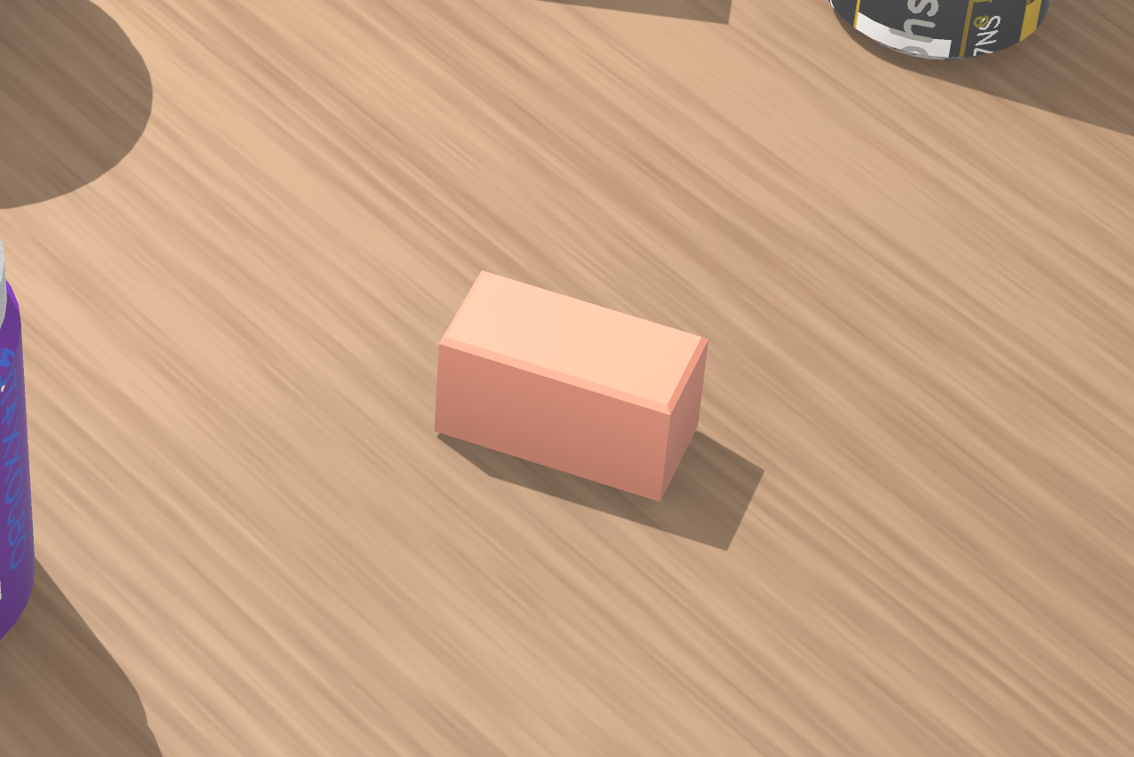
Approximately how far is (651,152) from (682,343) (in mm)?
106

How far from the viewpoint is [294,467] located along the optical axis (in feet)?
2.77

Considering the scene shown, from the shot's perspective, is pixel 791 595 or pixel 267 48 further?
pixel 267 48

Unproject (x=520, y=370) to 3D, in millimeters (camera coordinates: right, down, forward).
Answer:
(-11, -2, 831)

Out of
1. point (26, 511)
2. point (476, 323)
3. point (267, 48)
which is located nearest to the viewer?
point (26, 511)

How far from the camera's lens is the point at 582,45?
95.9cm

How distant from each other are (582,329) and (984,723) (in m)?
0.13

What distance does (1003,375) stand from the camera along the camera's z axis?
88.2 cm

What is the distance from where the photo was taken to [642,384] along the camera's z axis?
82.7cm

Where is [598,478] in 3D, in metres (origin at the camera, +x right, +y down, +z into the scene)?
(0.007, 0.023, 0.845)

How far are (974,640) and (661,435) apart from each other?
8.4 cm

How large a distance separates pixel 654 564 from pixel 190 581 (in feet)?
0.34

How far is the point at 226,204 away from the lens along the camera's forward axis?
907 mm

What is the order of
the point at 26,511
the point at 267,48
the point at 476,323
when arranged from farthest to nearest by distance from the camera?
the point at 267,48
the point at 476,323
the point at 26,511

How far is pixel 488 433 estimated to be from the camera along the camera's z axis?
848mm

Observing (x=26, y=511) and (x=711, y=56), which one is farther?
(x=711, y=56)

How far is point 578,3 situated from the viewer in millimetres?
971

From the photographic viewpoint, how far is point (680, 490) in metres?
0.85

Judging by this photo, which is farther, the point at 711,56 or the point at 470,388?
the point at 711,56

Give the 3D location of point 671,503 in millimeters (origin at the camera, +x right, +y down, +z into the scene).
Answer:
(24, 29, 845)

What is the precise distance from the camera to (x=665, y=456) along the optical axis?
0.83 metres

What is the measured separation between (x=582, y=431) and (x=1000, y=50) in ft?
0.65

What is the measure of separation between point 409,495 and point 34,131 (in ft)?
0.51
